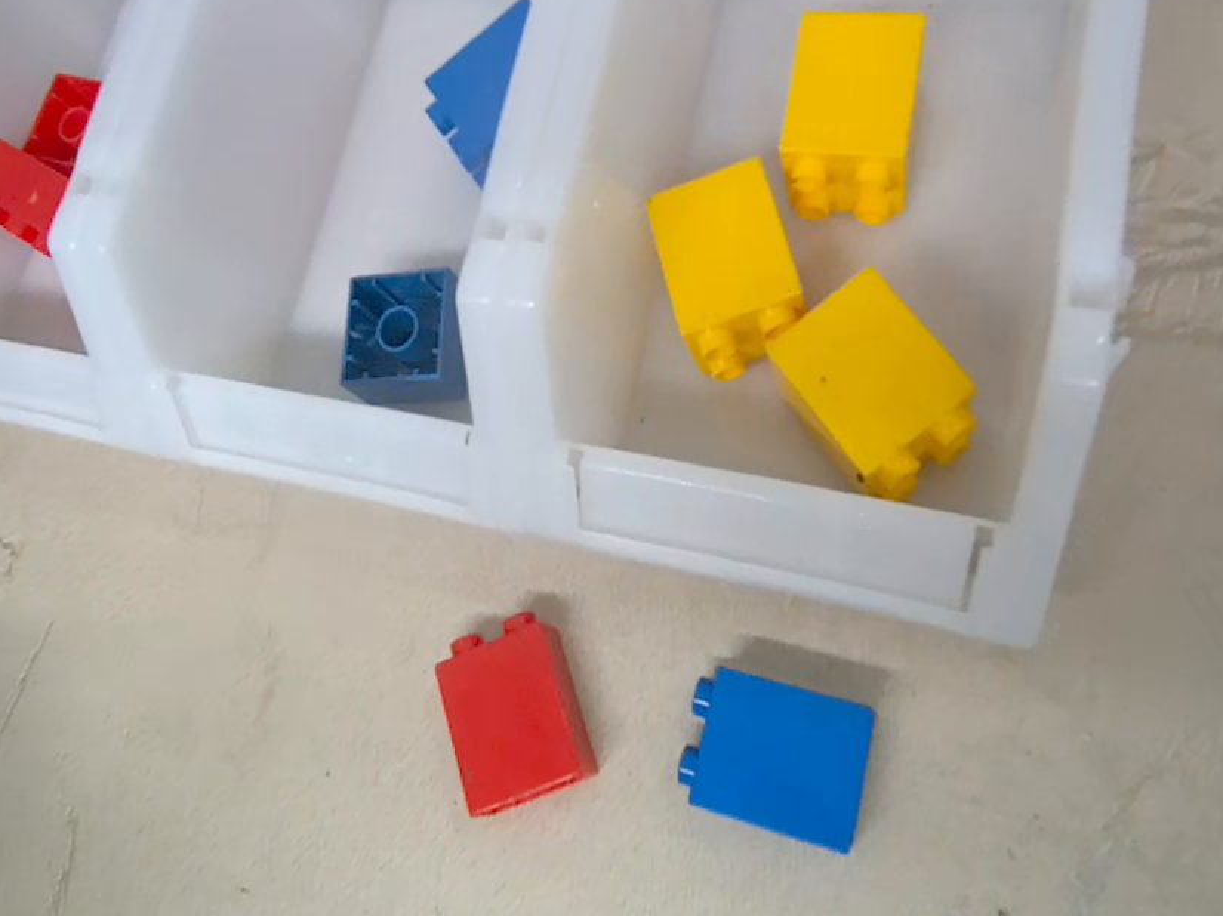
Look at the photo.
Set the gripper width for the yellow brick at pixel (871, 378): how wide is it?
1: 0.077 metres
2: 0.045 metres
2

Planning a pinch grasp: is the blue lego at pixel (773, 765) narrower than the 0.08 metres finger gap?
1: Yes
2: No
1

